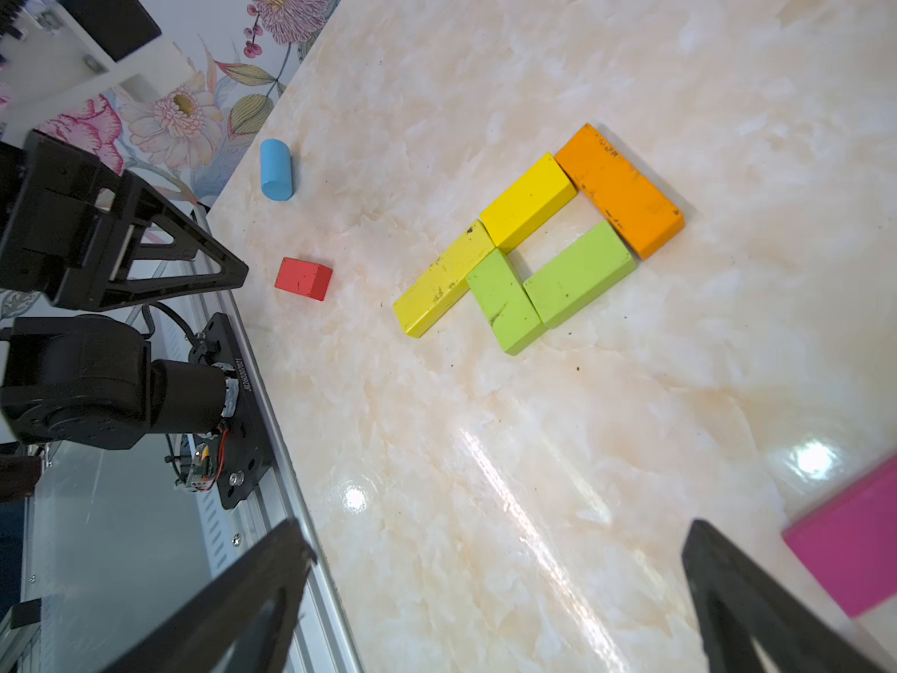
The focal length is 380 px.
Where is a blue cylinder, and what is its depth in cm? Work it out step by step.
Pixel: (273, 148)
Endpoints: (275, 139), (276, 200)
Span in pixels = √((276 − 275)² + (200 − 139)²) = 61 px
Real span ≈ 6.5 cm
Distance from the camera = focal length × real span ÷ span in pixels = 380 × 6.5 ÷ 61 = 40.5 cm
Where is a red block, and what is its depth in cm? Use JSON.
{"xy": [304, 277], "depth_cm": 35.4}
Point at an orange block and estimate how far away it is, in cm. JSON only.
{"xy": [647, 220], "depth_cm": 21.0}
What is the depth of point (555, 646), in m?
0.20
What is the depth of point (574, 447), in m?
0.22
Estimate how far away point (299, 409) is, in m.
0.34
